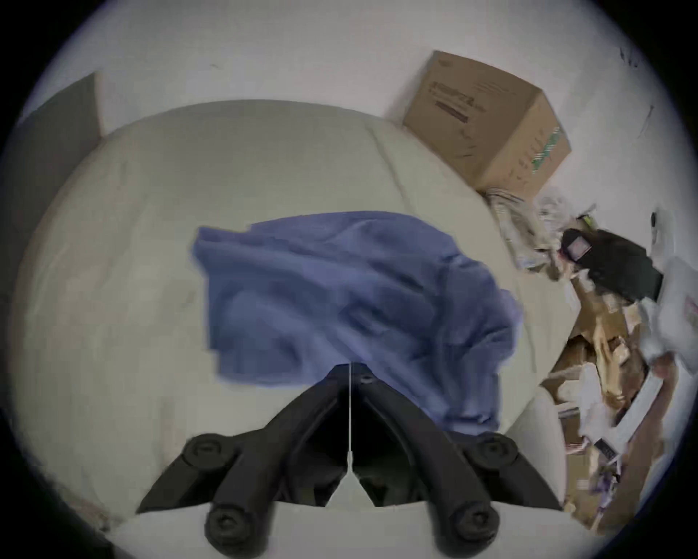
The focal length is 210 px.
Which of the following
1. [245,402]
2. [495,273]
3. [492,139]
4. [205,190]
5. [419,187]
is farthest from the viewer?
[492,139]

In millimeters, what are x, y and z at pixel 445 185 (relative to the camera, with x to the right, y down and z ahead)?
(277, -273, 517)

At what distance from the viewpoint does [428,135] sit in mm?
757

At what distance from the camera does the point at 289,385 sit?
16.4 centimetres

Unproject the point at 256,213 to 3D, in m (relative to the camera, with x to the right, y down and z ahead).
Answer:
(-0.125, -0.091, 0.254)

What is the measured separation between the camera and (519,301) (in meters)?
0.338

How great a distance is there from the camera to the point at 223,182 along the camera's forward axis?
0.269 m

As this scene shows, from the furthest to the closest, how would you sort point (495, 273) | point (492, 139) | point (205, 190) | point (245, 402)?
point (492, 139) > point (495, 273) > point (205, 190) > point (245, 402)

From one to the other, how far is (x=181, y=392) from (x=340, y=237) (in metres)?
0.248

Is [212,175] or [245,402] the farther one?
[212,175]

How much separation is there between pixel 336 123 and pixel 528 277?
0.753 metres

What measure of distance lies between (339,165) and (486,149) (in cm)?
58.0

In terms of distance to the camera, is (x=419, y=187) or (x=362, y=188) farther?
(x=419, y=187)

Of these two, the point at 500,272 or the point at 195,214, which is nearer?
the point at 195,214

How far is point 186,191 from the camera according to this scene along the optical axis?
0.782ft

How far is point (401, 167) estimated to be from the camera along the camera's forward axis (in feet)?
1.566

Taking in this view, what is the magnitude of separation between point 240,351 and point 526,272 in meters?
0.642

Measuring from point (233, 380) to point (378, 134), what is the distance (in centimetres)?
77.4

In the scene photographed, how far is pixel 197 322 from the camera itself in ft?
0.541

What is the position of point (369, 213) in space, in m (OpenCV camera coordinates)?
(0.031, -0.104, 0.310)

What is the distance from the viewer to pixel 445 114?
2.087 feet

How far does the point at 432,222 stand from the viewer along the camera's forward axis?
37.0cm

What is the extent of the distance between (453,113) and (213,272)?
0.985 metres
